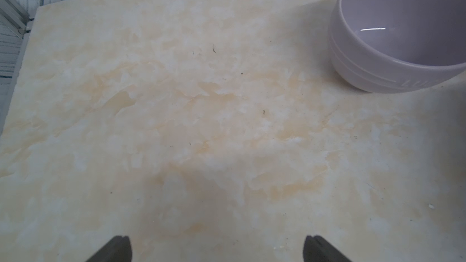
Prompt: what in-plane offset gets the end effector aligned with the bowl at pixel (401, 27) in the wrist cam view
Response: 188 mm to the right, then 93 mm up

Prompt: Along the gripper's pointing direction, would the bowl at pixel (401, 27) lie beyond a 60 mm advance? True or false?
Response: true

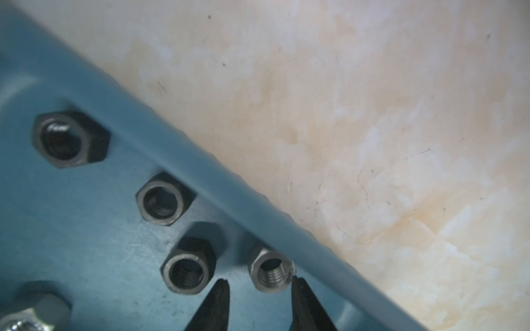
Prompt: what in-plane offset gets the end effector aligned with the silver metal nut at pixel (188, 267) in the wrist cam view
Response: 40 mm to the left, then 1 mm up

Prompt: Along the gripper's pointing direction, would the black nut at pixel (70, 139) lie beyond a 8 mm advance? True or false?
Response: true

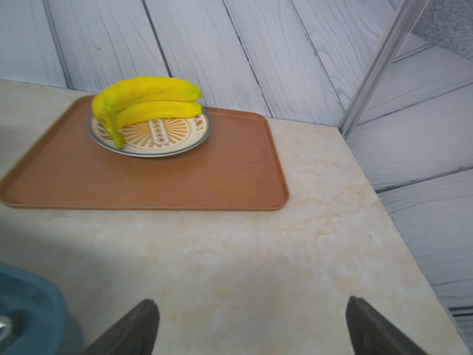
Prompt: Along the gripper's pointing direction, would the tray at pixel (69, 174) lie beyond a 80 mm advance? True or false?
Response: true

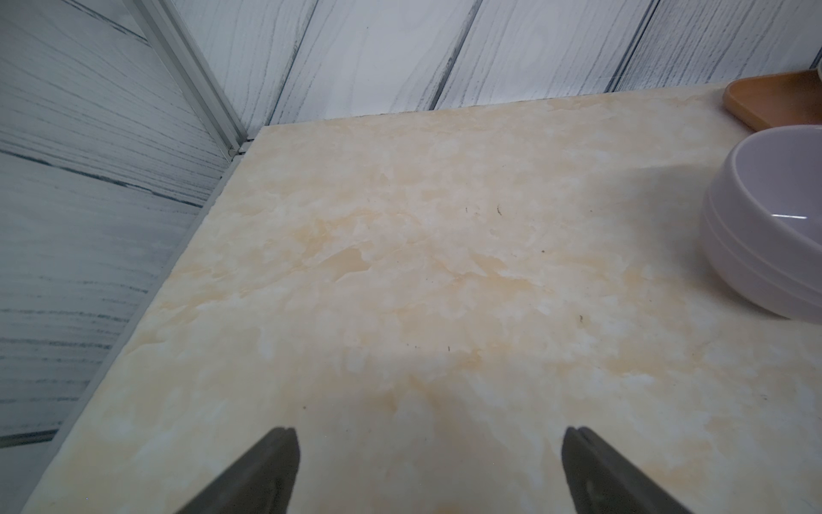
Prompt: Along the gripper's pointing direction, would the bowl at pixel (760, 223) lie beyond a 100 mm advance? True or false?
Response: false

